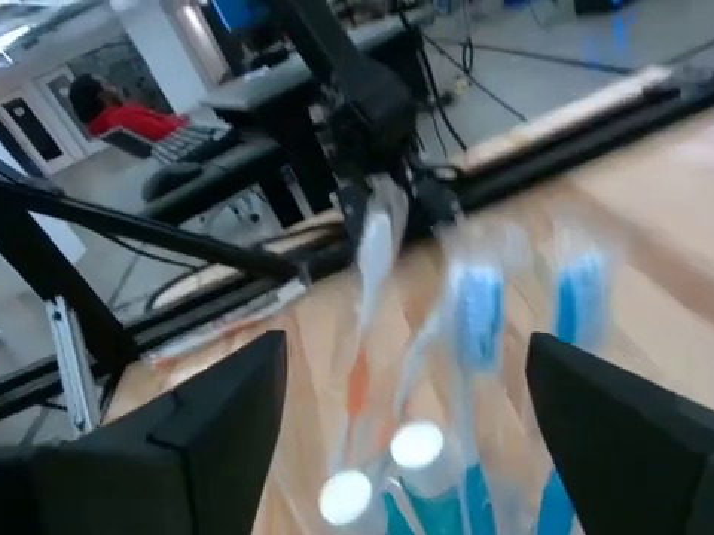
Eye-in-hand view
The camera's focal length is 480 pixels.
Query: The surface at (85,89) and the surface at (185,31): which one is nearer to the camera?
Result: surface at (85,89)
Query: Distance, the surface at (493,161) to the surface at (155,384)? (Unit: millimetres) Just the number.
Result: 452
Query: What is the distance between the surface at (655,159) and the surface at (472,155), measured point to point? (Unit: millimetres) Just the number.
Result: 238
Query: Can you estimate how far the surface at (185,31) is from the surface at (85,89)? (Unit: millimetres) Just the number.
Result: 2295
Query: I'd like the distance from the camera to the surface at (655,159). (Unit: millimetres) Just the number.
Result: 465
